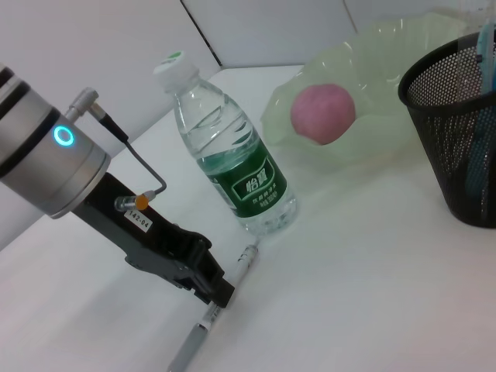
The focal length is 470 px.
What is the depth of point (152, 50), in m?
0.869
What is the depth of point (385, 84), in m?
0.535
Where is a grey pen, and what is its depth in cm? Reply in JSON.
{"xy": [194, 342], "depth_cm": 37.1}
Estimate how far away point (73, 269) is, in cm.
59.2
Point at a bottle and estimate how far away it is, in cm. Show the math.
Location: (219, 135)
Edge pixels: (169, 57), (279, 228)
Size in the image = sqrt((279 - 169)^2 + (228 - 57)^2) = 203 px
True size ≈ 17.9 cm
Depth = focal length * true size / size in the image = 470 * 17.9 / 203 = 41.4 cm
